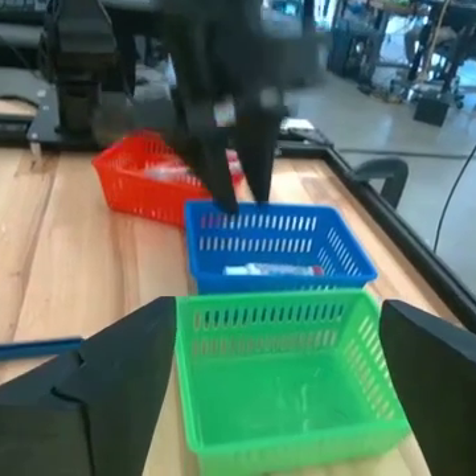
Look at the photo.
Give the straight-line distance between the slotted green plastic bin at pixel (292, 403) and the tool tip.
21 cm.

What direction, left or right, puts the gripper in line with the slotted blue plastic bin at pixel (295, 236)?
Right.

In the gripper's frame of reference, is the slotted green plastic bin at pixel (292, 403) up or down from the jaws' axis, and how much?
16 cm down.

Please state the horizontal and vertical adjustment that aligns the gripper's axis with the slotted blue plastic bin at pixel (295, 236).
4 cm right, 9 cm down.

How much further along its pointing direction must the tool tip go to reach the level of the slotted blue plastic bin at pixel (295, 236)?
32 cm.

